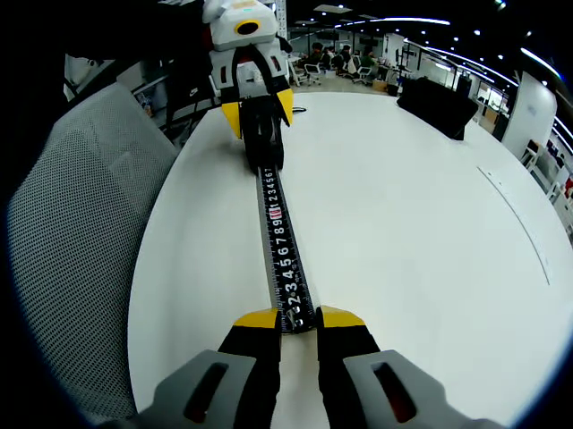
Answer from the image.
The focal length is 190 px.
How much distance separates the camera from point (412, 293) in cm? Format: JSON
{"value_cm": 12.6}

Given point (380, 158) and point (163, 265), return the one farther from the camera. Format: JSON
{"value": "point (380, 158)"}

distance point (375, 365) and point (372, 298)
Report lengths in cm. Format: JSON
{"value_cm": 8.3}

How much is the distance from point (412, 293) to point (163, 265) in cm? Format: JSON
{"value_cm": 22.7}

Give me the difference in range between point (372, 298) and point (375, 365), the first being farther. Report lengths in cm. Format: JSON
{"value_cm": 7.7}

